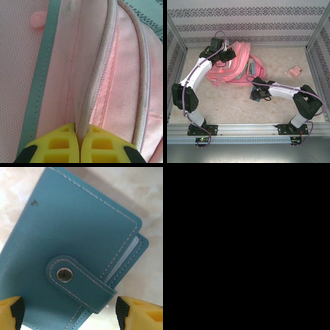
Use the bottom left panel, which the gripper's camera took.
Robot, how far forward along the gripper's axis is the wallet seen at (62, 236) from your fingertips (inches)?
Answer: 0.3 in from the fingertips.
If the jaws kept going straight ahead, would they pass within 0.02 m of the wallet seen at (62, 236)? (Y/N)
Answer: N
